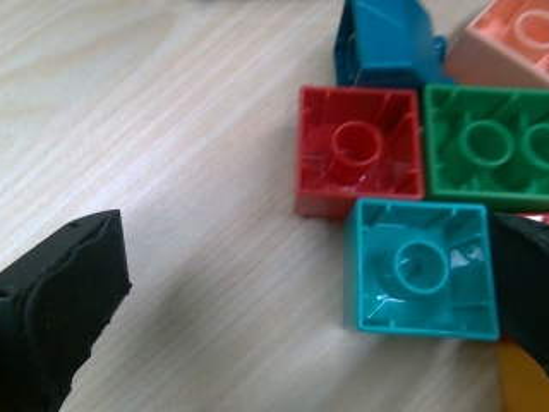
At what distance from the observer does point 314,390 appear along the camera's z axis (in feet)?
0.337

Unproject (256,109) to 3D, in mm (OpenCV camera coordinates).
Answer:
(-6, -33, 128)

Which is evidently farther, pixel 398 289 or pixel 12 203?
pixel 12 203

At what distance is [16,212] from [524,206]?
5.92 inches

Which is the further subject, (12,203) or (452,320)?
(12,203)

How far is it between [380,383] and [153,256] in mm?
75

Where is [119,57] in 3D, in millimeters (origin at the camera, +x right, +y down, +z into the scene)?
(-57, -54, 135)

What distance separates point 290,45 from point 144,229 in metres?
0.083

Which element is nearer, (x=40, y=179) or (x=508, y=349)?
(x=508, y=349)

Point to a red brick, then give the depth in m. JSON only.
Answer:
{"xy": [359, 150], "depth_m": 0.105}

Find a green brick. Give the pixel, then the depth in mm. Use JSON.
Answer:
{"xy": [524, 145], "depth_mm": 100}

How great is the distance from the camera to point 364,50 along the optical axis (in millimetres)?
99

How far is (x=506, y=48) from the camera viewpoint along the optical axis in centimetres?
10.7

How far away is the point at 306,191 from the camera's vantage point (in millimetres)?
98

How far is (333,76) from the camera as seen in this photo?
13.2 cm

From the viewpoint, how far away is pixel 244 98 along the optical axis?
12.9cm

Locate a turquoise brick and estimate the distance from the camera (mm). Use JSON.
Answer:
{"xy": [421, 268], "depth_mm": 95}

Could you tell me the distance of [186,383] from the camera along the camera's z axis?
10.3cm

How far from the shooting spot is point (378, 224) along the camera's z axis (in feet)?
0.328
